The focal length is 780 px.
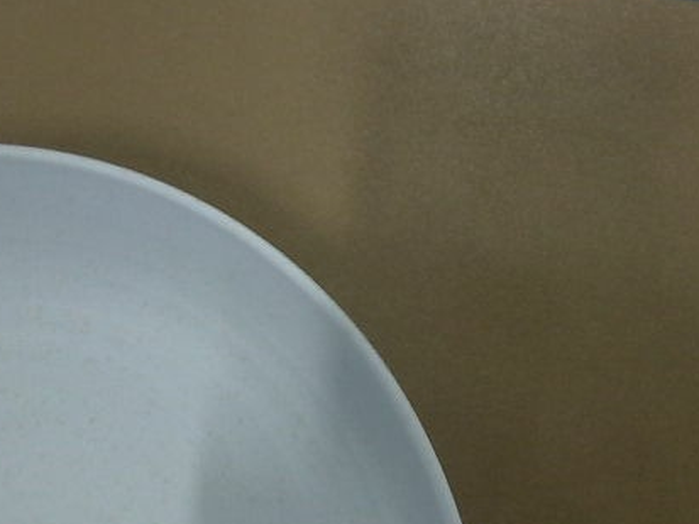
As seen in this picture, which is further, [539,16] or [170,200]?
[539,16]

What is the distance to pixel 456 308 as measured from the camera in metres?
0.19

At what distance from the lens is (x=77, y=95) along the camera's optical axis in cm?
21.2

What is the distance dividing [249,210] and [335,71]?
1.70 inches

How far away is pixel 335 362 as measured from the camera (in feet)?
0.56

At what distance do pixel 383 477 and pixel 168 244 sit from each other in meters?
0.07

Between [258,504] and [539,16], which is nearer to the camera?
[258,504]

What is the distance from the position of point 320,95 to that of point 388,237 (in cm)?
4.2

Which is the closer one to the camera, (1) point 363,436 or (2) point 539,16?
(1) point 363,436

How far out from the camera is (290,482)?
18.0 cm

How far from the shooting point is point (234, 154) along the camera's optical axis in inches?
8.02

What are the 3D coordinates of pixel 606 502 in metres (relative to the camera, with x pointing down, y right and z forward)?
(0.056, 0.060, 0.179)

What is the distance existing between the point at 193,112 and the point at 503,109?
0.265 ft

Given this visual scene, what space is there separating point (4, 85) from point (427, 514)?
6.12 inches

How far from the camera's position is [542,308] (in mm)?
189

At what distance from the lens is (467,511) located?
0.18 meters

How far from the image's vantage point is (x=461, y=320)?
0.623 ft

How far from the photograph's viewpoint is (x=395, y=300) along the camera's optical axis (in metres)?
0.19

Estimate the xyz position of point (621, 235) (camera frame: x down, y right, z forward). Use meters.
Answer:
(-0.007, 0.068, 0.190)

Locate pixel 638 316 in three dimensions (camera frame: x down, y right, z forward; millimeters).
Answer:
(13, 70, 186)

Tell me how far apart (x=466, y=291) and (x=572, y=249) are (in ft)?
0.09
